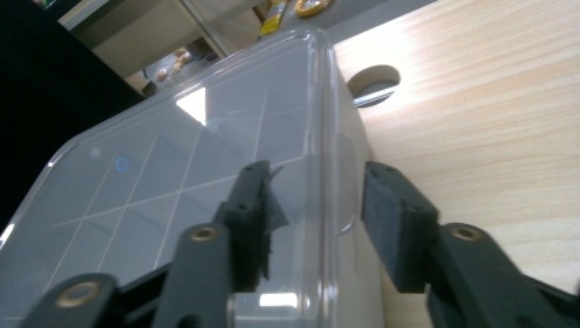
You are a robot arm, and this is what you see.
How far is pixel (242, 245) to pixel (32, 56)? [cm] Approx. 127.9 centimeters.
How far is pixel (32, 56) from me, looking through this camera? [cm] Approx. 97.0 centimeters.
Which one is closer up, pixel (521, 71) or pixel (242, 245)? Pixel (242, 245).
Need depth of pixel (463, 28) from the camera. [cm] Approx. 23.7 centimeters.
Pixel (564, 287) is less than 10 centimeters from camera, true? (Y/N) N.
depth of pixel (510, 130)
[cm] Approx. 17.6 centimeters.
